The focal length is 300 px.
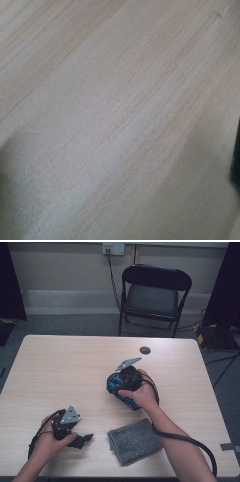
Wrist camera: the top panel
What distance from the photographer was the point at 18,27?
130mm

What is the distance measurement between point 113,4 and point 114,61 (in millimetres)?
35

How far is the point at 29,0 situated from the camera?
0.14m

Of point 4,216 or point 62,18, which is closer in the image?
point 4,216

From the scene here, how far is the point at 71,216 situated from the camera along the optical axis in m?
0.10

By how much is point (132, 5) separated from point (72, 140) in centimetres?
7.6

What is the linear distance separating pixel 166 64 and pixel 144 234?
0.07m

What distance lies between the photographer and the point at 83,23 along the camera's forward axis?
13.5cm

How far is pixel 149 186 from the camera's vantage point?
10.5 cm

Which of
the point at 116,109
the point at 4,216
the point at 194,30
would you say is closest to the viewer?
the point at 4,216

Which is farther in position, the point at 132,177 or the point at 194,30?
the point at 194,30

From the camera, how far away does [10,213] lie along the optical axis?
95mm

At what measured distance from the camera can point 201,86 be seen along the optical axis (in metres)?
0.13

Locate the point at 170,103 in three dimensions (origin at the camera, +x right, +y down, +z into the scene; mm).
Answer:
(20, -7, 121)

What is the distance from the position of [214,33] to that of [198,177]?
0.229 ft

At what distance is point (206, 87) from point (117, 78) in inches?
1.47

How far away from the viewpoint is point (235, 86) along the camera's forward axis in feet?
0.42

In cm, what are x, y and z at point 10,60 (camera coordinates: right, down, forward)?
(-4.7, -2.6, 12.2)

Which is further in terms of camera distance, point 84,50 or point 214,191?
point 84,50

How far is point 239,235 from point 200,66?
0.07 metres

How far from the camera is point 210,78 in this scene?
129mm

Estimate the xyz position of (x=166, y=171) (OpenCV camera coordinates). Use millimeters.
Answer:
(16, 18, 108)

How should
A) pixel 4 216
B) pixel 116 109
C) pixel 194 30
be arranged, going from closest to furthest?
1. pixel 4 216
2. pixel 116 109
3. pixel 194 30
